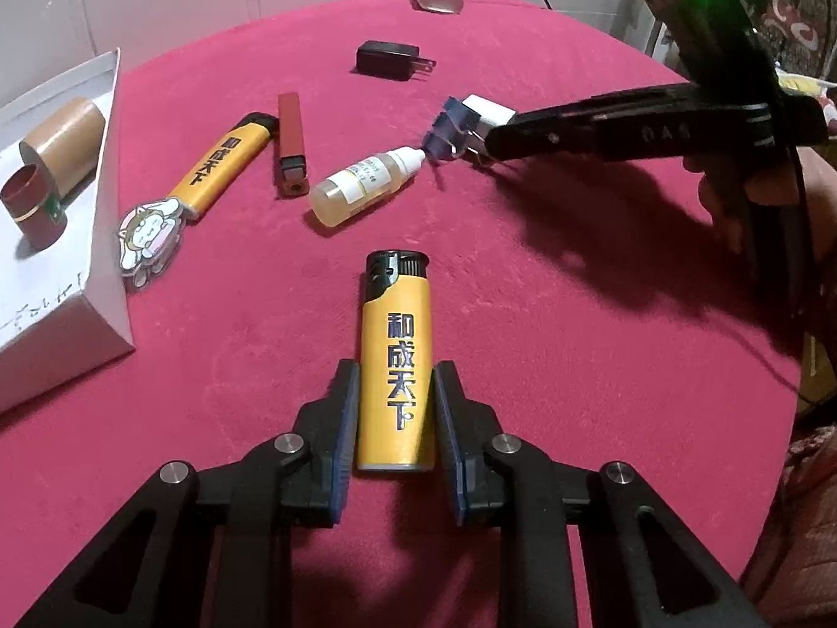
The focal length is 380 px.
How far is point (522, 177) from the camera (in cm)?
19.6
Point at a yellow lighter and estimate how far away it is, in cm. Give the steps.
Location: (397, 323)
Endpoints: (360, 360), (431, 360)
Apparent size = 431 − 360 = 71 px
Physical size ≈ 2.3 cm
Distance from the camera = focal length × physical size / apparent size = 380 × 2.3 / 71 = 12.3 cm
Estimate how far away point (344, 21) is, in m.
0.343
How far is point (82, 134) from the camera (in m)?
0.150
